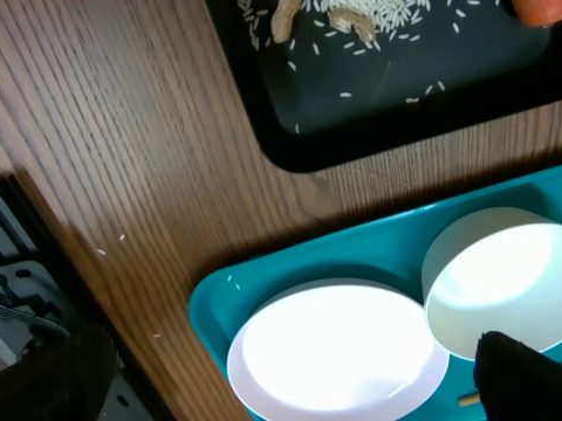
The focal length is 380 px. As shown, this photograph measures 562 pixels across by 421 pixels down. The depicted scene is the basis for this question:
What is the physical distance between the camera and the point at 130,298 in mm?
314

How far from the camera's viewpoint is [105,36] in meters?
0.22

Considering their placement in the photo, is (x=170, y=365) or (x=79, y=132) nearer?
(x=79, y=132)

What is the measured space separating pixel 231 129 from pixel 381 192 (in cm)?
11.1

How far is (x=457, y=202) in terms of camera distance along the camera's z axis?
253 millimetres

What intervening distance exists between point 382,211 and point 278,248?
3.23 inches

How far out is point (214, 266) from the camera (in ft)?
0.97

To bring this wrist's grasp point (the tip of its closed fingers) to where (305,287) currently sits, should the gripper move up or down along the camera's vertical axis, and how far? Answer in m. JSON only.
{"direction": "down", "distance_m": 0.024}

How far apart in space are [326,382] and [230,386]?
0.304 feet

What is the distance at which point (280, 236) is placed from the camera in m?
0.28

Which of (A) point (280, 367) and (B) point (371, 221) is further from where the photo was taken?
(A) point (280, 367)

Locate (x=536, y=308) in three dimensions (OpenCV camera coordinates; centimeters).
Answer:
(19.2, 7.3, 27.5)

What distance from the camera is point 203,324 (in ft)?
1.04

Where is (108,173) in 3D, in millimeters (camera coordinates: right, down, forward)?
(-116, -25, 260)

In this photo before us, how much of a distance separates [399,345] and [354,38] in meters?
0.26

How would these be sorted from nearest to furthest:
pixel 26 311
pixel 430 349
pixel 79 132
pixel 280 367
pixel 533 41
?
pixel 533 41 → pixel 79 132 → pixel 26 311 → pixel 430 349 → pixel 280 367

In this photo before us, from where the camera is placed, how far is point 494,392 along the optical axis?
0.09 metres

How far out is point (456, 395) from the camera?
36.8 centimetres

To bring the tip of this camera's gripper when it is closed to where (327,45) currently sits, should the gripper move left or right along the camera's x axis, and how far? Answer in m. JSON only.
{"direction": "right", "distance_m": 0.023}

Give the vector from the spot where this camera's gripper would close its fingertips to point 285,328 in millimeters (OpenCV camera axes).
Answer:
(1, 66, 228)

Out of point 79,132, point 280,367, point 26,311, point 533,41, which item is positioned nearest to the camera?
point 533,41

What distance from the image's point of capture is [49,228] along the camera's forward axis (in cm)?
28.1

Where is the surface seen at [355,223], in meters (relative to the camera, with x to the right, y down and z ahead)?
(0.055, 0.010, 0.277)

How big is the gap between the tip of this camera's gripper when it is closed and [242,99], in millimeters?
145

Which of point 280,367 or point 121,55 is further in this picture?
point 280,367

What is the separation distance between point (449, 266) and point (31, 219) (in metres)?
0.28

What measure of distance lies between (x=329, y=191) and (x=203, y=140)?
91mm
